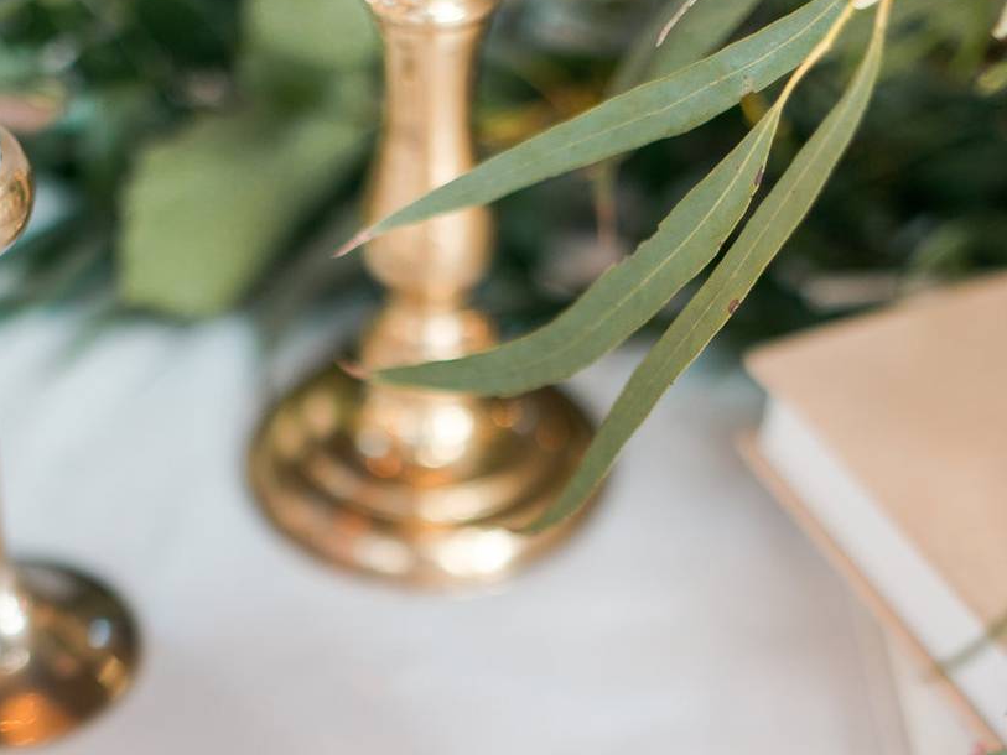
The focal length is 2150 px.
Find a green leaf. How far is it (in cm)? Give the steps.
Position in the image: (722, 286)
Opposite edges: (544, 527), (882, 26)
Size in pixels = sqrt((882 - 544)^2 + (527 - 26)^2) = 604 px
Physical size ≈ 10.4 cm
Distance = focal length * physical size / size in pixels = 2150 * 10.4 / 604 = 37.0 cm
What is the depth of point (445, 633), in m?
0.477
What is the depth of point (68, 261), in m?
0.544
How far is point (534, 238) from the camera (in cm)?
55.0
